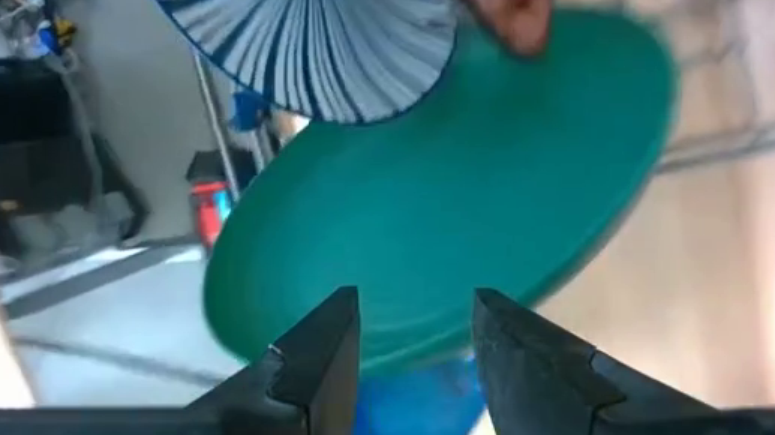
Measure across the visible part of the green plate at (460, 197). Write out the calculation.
Physical size ≈ 22.2 cm
Edges: (220, 343), (668, 58)
Size in pixels = √((668 − 220)² + (343 − 58)²) = 531 px
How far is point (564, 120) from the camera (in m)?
0.213
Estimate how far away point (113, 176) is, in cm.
213.2
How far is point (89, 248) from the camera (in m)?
2.068
